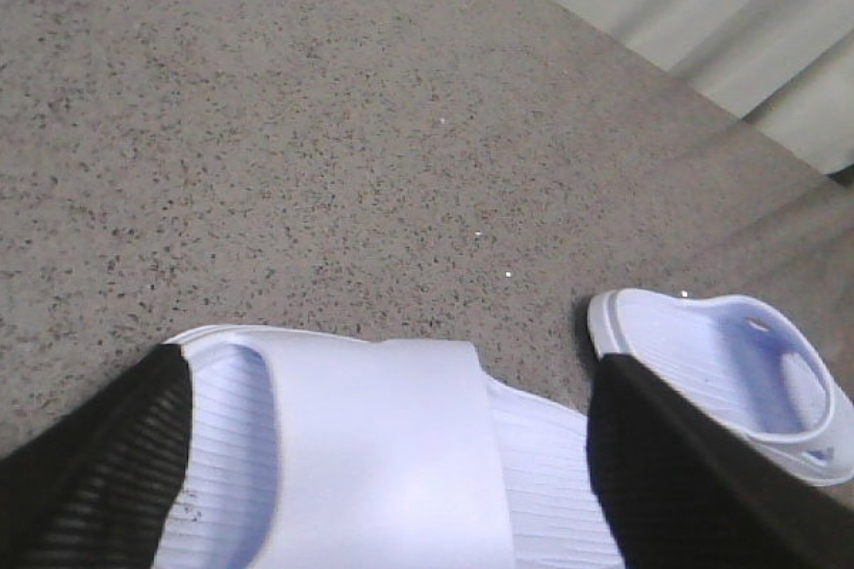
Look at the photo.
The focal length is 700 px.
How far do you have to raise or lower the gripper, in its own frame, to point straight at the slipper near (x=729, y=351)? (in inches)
7 down
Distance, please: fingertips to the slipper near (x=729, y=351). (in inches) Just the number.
16
